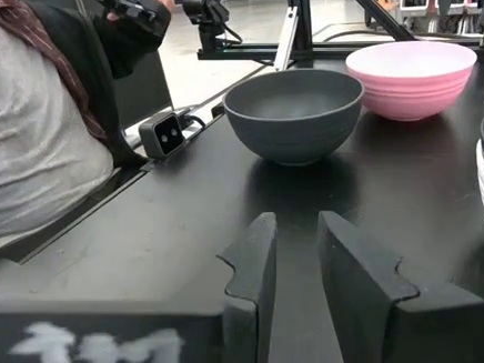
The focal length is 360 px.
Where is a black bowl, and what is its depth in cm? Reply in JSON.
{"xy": [293, 109], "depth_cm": 44.5}
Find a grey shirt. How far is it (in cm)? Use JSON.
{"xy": [13, 157], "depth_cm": 47.1}
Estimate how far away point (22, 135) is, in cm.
48.2
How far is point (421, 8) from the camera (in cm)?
202.9
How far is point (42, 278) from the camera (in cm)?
29.5
